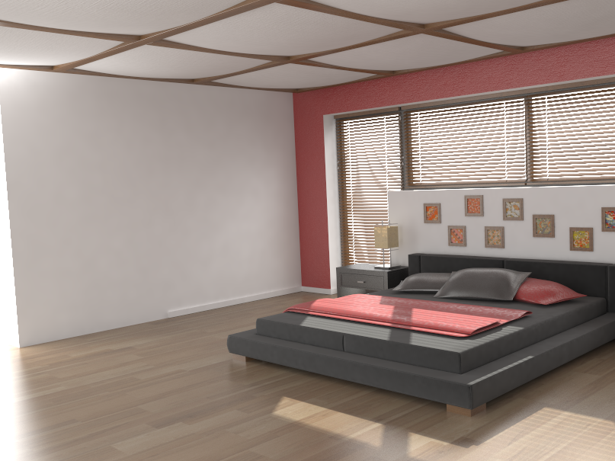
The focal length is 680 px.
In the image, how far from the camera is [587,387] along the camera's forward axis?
4.09m

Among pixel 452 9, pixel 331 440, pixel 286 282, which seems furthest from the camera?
pixel 286 282

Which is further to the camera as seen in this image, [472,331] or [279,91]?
[279,91]

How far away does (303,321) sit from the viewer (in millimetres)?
4998

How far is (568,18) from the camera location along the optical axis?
14.5ft

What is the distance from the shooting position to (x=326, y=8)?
13.2 ft

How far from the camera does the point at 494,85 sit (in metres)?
6.21

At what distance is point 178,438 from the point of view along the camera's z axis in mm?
3627

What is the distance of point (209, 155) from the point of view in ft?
24.1

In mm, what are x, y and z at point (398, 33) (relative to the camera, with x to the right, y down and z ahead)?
(660, -1423, 4858)

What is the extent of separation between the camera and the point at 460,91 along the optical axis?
648cm

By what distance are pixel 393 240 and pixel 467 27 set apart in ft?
8.62

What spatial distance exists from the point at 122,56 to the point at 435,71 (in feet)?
10.00

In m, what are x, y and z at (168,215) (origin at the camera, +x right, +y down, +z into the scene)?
(-1.43, -0.16, 7.01)

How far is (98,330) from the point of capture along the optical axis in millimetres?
6501

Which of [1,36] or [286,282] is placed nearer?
[1,36]

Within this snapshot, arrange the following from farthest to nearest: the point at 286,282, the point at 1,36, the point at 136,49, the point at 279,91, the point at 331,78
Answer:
the point at 286,282 > the point at 279,91 > the point at 331,78 > the point at 136,49 > the point at 1,36

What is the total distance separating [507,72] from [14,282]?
15.6ft

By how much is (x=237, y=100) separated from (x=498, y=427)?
5099 millimetres

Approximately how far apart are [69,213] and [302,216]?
9.42 ft

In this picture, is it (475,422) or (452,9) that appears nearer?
(475,422)

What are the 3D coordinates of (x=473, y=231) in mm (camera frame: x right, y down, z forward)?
(1583, 7, 6385)

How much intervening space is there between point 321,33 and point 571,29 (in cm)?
176
